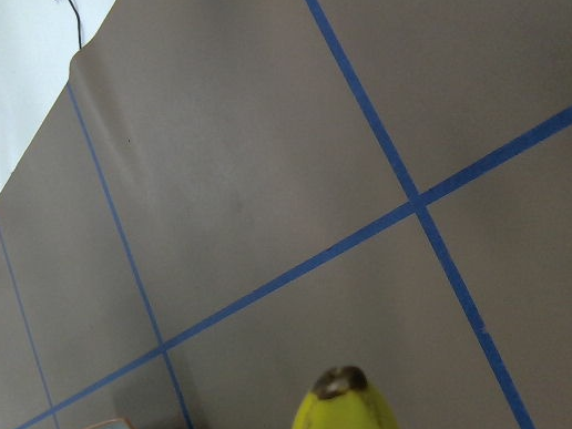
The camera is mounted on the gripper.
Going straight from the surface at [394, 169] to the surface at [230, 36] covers 22.4cm.
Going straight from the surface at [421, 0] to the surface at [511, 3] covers 6.5cm.
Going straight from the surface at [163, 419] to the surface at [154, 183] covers 30.5cm.
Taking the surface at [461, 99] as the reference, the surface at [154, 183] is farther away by 25.9cm.
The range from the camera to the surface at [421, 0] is 37.0cm.
